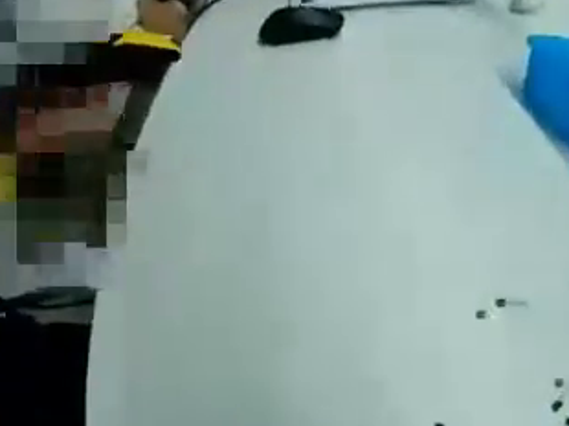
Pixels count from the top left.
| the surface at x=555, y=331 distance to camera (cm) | 15.9 |
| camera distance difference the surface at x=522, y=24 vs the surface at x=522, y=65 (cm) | 7.1 |
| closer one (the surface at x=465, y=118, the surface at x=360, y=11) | surface at x=465, y=118 |
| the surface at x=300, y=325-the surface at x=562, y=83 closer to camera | surface at x=300, y=325 |
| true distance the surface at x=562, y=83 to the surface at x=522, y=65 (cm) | 10.7 |
